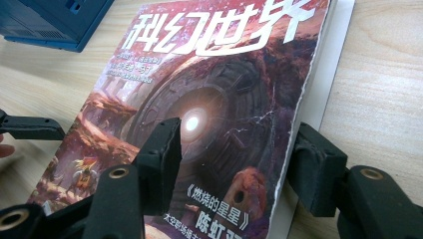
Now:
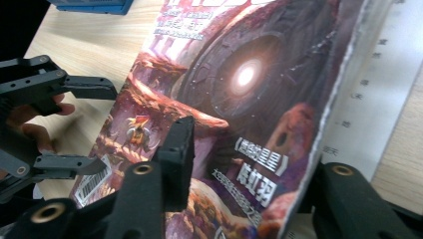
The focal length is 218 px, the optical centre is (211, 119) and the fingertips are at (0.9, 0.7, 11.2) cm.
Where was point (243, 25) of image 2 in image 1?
[189, 73]
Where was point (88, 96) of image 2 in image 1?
[30, 137]
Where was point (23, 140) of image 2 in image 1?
out of view
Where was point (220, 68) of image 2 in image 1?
[168, 111]
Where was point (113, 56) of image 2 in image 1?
[64, 93]
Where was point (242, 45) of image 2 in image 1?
[188, 92]
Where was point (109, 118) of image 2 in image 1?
[54, 160]
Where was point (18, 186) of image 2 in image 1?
out of view
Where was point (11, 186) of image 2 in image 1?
out of view
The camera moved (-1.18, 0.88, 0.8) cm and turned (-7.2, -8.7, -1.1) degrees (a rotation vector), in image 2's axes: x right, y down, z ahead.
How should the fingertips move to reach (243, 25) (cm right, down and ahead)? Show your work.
In image 1: (189, 73)
Lens distortion: small
Without the rotation = (189, 73) rotated by (7.2, 8.7, 1.1) degrees = (223, 44)
Parallax in x = 223 − 243 = -20 px
Pixels from centre = 223 − 211 = 12 px
Depth = (focal length × move right − pixels from centre × move ahead) ÷ parallax = (218 × (-1.18) − 12 × 0.8) ÷ (-20) = (-257.24 − 9.6) ÷ (-20) = -266.84 ÷ (-20) = 13.3 cm
Right of the camera = (x − centre x) × depth ÷ focal length = (243 − 211) × 13.3 ÷ 218 = 2.0 cm
Down from the camera = (y − centre y) × depth ÷ focal length = (25 − 119) × 13.3 ÷ 218 = -5.7 cm
Offset = (right, down, depth) − fingertips = (2.0, -5.7, 13.3) − (0.9, 0.7, 11.2) = (1.1, -6.4, 2.1) cm
Would the fingertips close on that exact spot? no
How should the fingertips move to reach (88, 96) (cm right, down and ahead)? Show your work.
In image 1: (30, 137)
Lens distortion: small
Without the rotation = (30, 137) rotated by (7.2, 8.7, 1.1) degrees = (80, 106)
Parallax in y = 106 − 96 = 10 px
Pixels from centre = 106 − 119 = -13 px
Depth = (focal length × move down − pixels from centre × move ahead) ÷ parallax = (218 × 0.88 − (-13) × 0.8) ÷ 10 = (191.84 − (-10.4)) ÷ 10 = 202.24 ÷ 10 = 20.2 cm
Right of the camera = (x − centre x) × depth ÷ focal length = (88 − 211) × 20.2 ÷ 218 = -11.4 cm
Down from the camera = (y − centre y) × depth ÷ focal length = (96 − 119) × 20.2 ÷ 218 = -2.1 cm
Offset = (right, down, depth) − fingertips = (-11.4, -2.1, 20.2) − (0.9, 0.7, 11.2) = (-12.3, -2.8, 9.0) cm
Would the fingertips close on that exact spot? no
